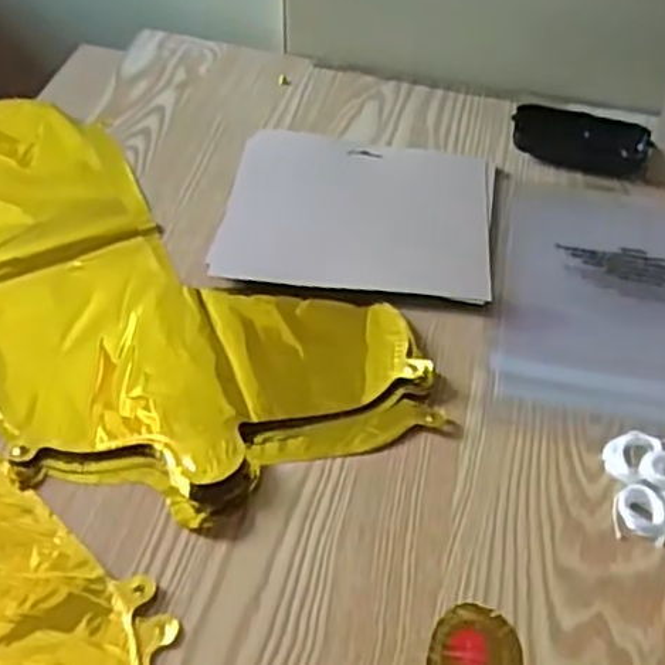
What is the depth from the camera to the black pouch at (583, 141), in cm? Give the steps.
Opposite edges: (511, 117), (654, 148)
Real size across the view ≈ 12.0 cm
Size in pixels = √((654 - 511)² + (148 - 117)²) = 146 px
Focal length ≈ 870 px
Distance from the camera = focal length · real size / size in pixels = 870 · 12.0 / 146 = 71.5 cm
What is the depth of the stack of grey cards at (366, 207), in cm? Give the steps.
Opposite edges: (225, 207), (491, 235)
Real size across the view ≈ 19.9 cm
Size in pixels = √((491 - 225)² + (235 - 207)²) = 267 px
Distance from the camera = focal length · real size / size in pixels = 870 · 19.9 / 267 = 64.8 cm
